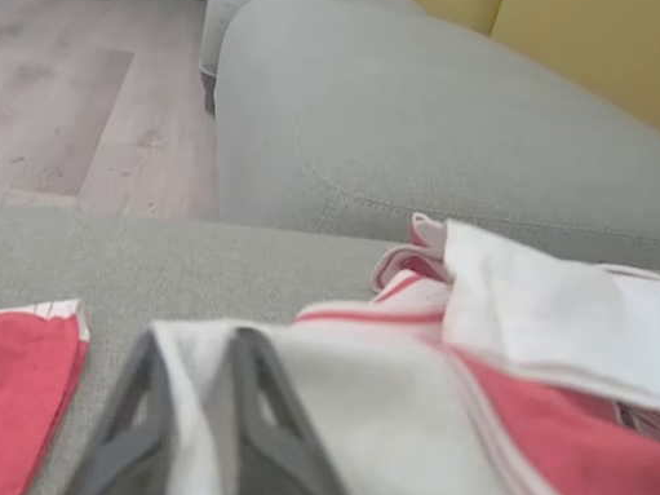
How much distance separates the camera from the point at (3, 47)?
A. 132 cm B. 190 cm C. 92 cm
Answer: B
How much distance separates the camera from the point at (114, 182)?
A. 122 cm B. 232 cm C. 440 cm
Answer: A
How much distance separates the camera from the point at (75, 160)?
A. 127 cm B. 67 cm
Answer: A
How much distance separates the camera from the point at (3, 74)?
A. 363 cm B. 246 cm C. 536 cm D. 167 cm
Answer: D
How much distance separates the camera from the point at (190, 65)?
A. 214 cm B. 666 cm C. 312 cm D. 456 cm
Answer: A
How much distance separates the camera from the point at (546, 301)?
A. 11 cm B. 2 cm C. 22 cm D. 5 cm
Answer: C
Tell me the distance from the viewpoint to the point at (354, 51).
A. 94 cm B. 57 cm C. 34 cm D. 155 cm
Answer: A
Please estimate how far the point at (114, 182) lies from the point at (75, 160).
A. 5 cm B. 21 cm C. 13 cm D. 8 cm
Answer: C
